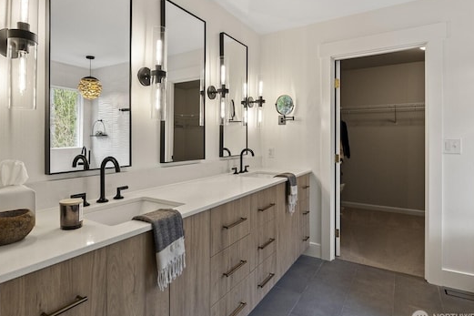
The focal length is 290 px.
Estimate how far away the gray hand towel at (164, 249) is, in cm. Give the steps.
Opposite edges: (137, 215), (164, 289)
Physical size ≈ 33.0 cm
Apparent size = sqrt((164 - 137)^2 + (289 - 215)^2) = 79 px
Distance = focal length * physical size / apparent size = 290 * 33.0 / 79 = 121.1 cm
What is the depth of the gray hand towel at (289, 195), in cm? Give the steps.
Opposite edges: (279, 173), (294, 211)
Physical size ≈ 34.9 cm
Apparent size = sqrt((294 - 279)^2 + (211 - 173)^2) = 41 px
Distance = focal length * physical size / apparent size = 290 * 34.9 / 41 = 246.9 cm
